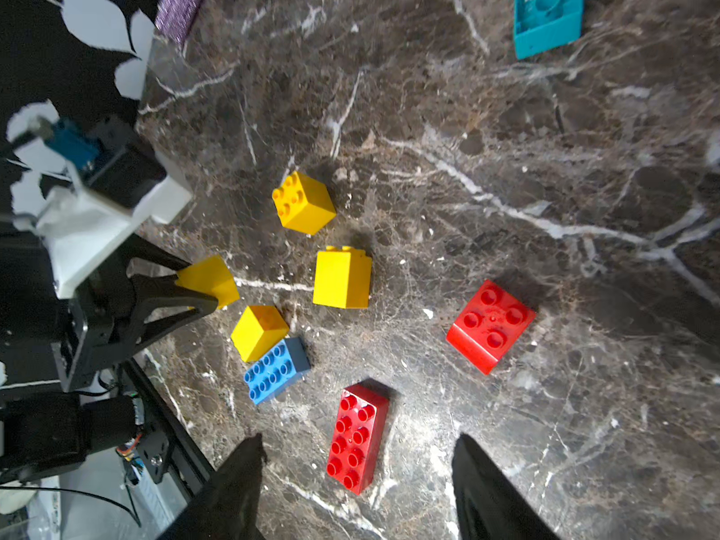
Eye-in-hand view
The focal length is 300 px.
[request] In the wrist view, how should the gripper be shifted to sit in line with the yellow lego brick at x=303, y=203, in meters? Digits only. Count right and down as positive.
[reply] [-0.040, -0.029]
[request] What is the depth gap between the gripper fingertips and the blue brick at x=282, y=366, along the approach direction only, in meters? Digits only.
[reply] 0.142
[request] Need the left-right offset of the blue brick at x=282, y=366 wrt the fingertips. (in meters) Digits only. Count right as positive.
[reply] -0.062
